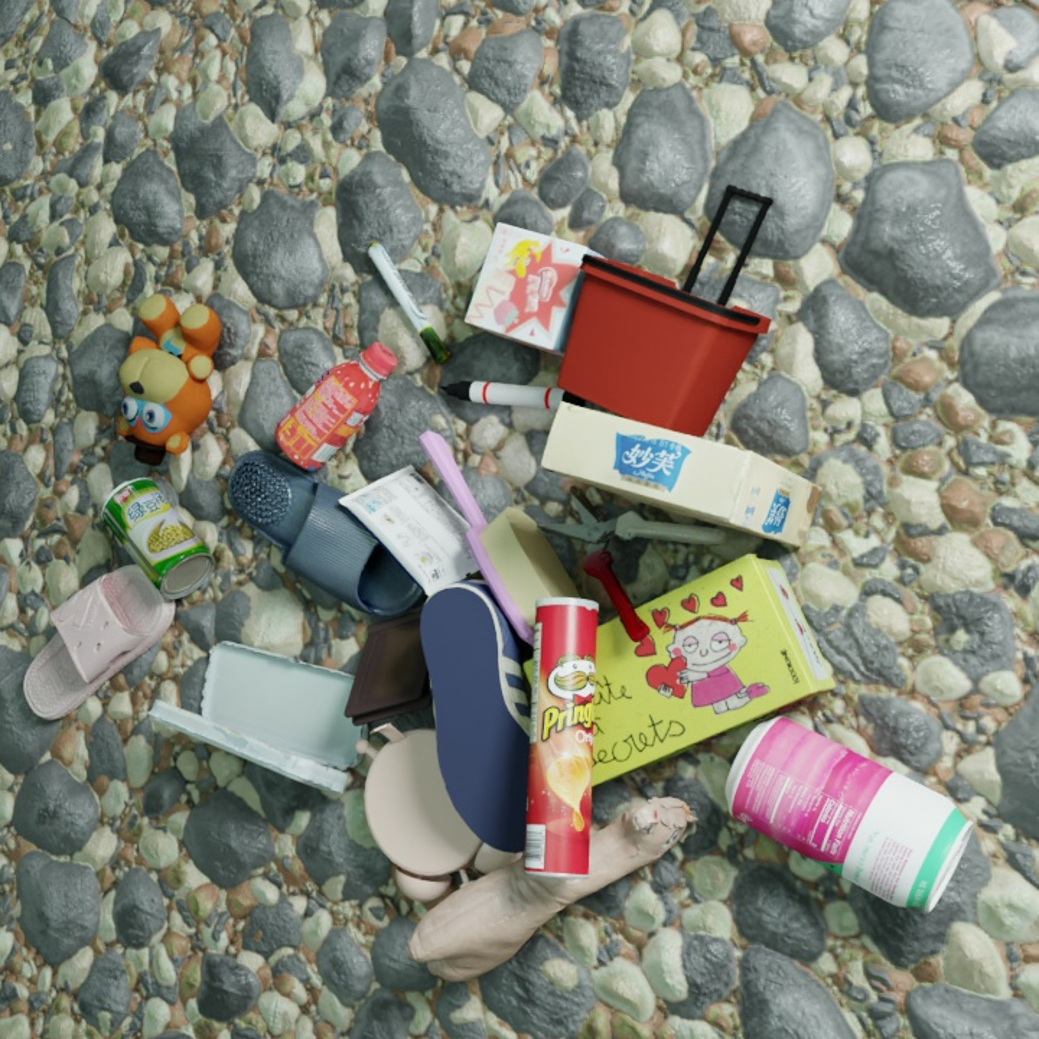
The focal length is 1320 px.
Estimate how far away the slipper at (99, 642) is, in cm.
143.4
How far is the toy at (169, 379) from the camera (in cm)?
138.3
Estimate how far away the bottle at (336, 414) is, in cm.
128.1
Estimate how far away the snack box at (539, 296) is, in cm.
116.5
